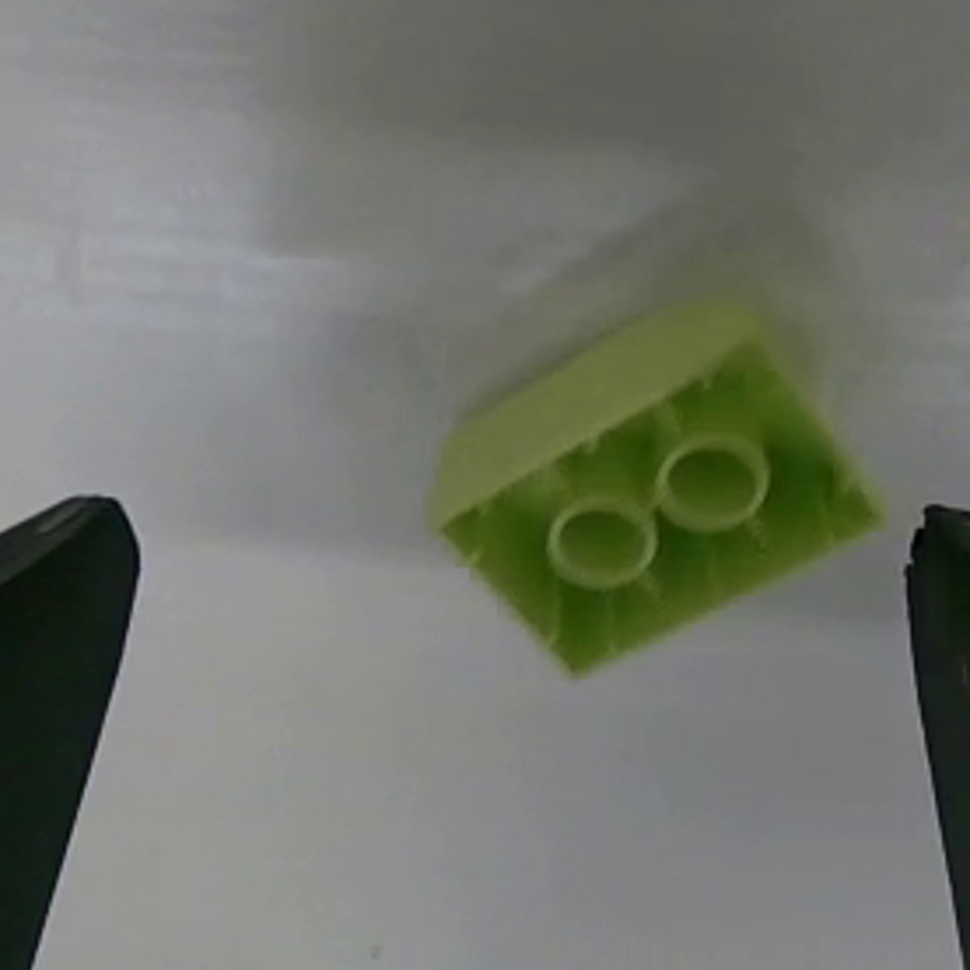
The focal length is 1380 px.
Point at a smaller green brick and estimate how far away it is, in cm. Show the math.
Position in the image: (667, 474)
Opposite edges: (567, 361), (712, 608)
Apparent size = √((712 − 567)² + (608 − 361)²) = 286 px
True size ≈ 3.6 cm
Distance = focal length × true size ÷ apparent size = 1380 × 3.6 ÷ 286 = 17.4 cm
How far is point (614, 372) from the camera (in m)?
0.166
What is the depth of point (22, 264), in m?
0.177
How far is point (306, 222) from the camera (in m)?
0.171
